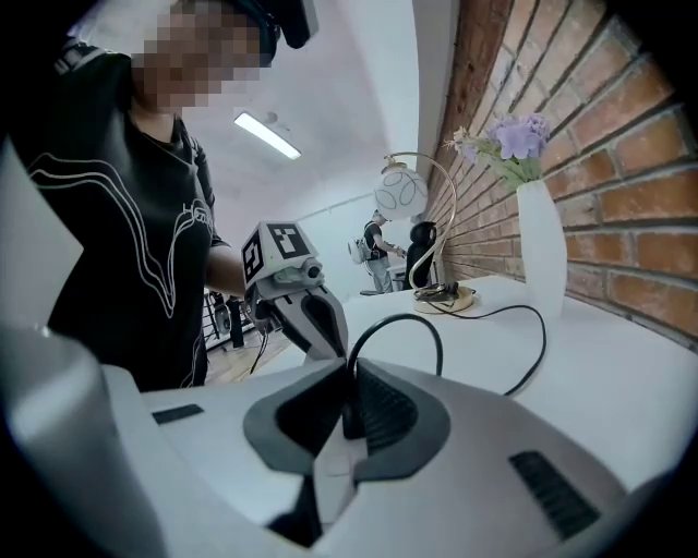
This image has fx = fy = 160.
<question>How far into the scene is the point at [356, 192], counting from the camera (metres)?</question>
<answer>approximately 2.895m</answer>
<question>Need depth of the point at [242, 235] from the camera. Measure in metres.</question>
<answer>approximately 3.734m</answer>
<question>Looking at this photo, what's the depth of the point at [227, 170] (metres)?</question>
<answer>approximately 2.456m</answer>
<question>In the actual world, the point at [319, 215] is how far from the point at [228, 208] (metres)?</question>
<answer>approximately 2.436m</answer>
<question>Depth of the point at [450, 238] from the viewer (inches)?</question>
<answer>approximately 40.6in</answer>
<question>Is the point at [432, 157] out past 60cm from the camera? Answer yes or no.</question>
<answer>yes</answer>
